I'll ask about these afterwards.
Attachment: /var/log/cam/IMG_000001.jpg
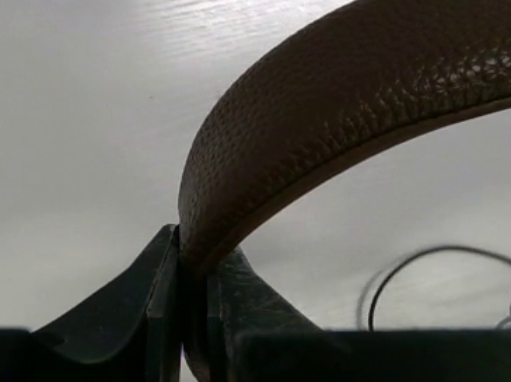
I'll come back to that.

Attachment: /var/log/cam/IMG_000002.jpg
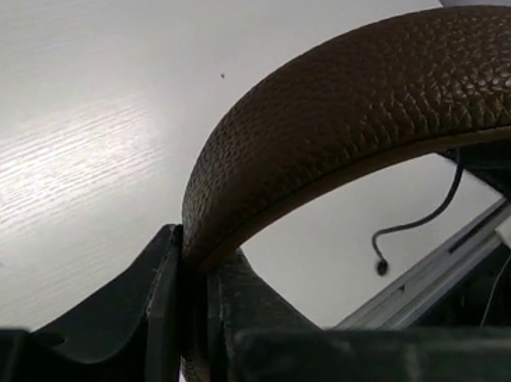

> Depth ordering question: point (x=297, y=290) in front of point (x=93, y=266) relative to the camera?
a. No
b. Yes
a
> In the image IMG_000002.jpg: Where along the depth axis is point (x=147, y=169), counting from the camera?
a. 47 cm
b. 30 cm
a
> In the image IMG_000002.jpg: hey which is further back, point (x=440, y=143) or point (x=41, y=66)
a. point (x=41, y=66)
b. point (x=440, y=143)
a
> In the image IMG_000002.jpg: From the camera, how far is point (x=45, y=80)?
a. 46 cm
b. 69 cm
a
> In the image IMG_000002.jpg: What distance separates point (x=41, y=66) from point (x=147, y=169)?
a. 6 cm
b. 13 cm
b
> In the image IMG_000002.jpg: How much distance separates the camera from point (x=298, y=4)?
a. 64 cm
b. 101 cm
a
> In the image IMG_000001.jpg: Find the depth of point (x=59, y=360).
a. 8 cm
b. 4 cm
b
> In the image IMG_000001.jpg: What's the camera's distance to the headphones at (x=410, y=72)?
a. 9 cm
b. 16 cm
a
